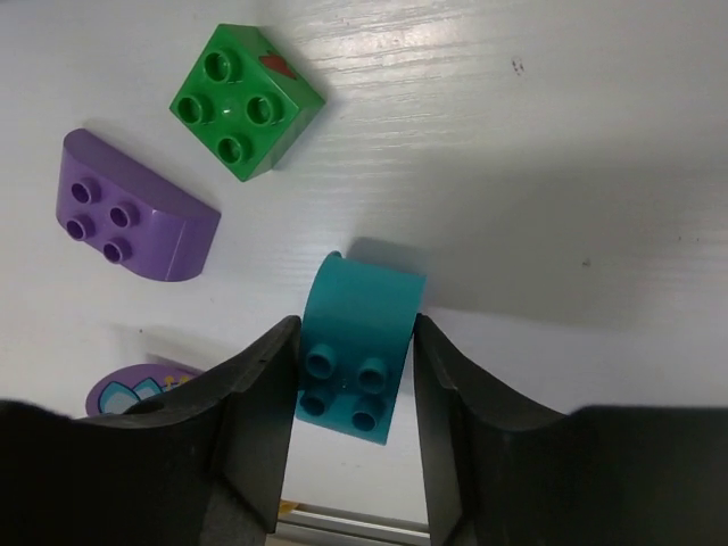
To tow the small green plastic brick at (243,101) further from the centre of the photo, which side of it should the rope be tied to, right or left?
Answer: left
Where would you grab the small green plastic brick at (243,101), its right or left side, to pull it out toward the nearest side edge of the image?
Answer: left
